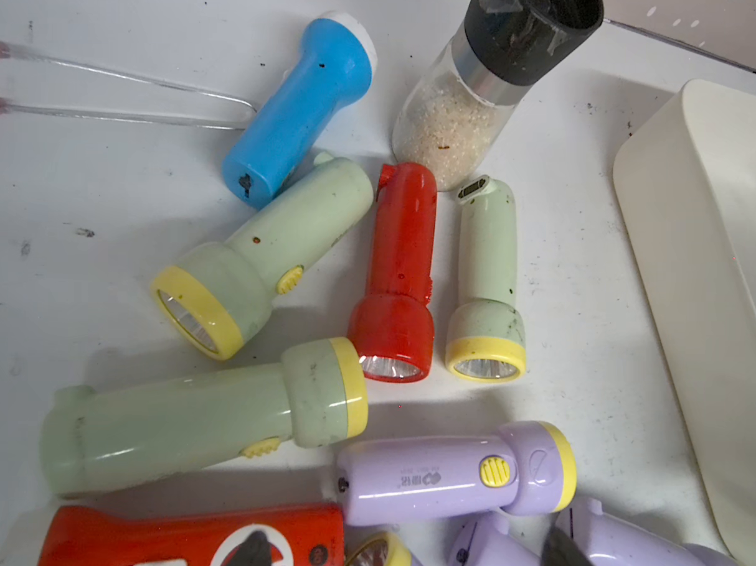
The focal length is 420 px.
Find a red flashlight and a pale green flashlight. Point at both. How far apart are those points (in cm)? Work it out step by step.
Red flashlight: pixel (392, 330), depth ≈ 20.4 cm
Pale green flashlight: pixel (487, 349), depth ≈ 22.3 cm
Offset in the image plane ≈ 5.1 cm
Depth offset = 22.3 - 20.4 = 1.9 cm
Distance = √(offset in the image plane² + depth offset²) = √(5.1² + 1.9²) = 5.4 cm
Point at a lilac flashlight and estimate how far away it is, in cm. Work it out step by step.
Location: (512, 470)
Edge pixels: (337, 480), (575, 465)
Size in pixels = √((575 - 337)² + (480 - 465)²) = 238 px
Physical size ≈ 12.1 cm
Distance = focal length × physical size / size in pixels = 420 × 12.1 / 238 = 21.4 cm
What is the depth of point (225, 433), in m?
0.170
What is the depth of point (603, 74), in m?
0.427
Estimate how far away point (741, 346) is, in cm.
26.7
